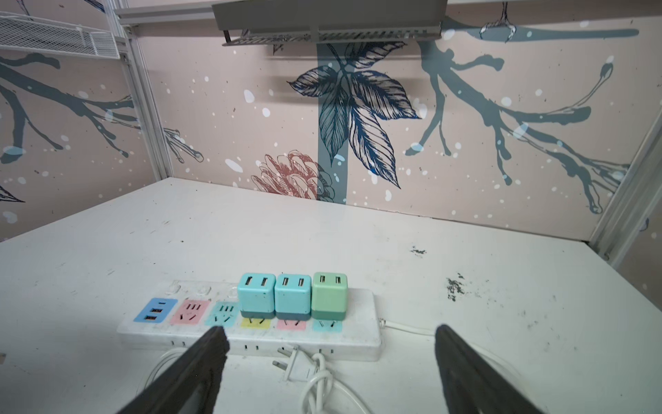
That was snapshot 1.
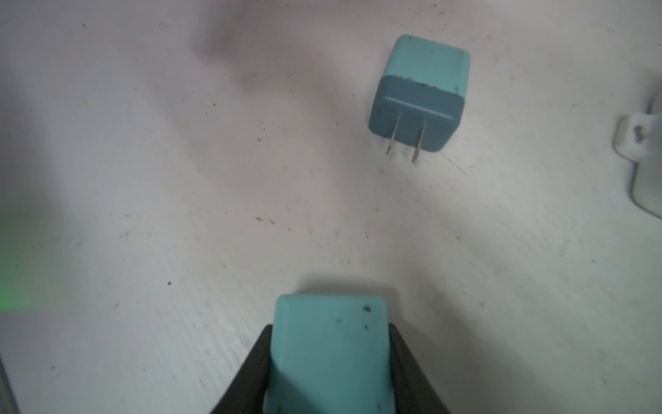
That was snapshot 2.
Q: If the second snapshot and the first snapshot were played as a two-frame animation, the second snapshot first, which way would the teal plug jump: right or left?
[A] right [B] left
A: B
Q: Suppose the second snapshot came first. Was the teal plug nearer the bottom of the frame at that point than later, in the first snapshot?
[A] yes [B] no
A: B
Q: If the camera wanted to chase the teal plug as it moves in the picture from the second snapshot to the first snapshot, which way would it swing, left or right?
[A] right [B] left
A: B
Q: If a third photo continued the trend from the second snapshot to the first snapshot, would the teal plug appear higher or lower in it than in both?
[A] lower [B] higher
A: A
